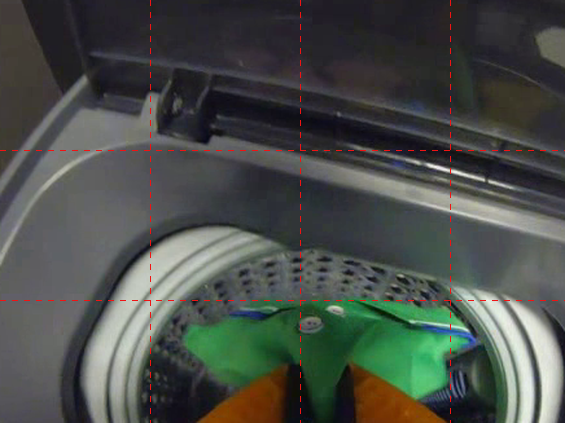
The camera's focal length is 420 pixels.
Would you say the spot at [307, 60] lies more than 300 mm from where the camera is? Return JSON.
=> {"value": false}
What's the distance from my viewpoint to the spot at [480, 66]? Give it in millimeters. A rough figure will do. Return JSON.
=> {"value_mm": 158}
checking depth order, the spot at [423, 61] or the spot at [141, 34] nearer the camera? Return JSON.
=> {"value": "spot at [423, 61]"}
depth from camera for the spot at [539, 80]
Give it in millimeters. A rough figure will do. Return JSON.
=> {"value_mm": 151}
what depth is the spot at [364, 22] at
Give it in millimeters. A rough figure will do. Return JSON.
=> {"value_mm": 160}
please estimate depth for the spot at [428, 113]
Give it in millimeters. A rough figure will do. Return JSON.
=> {"value_mm": 191}
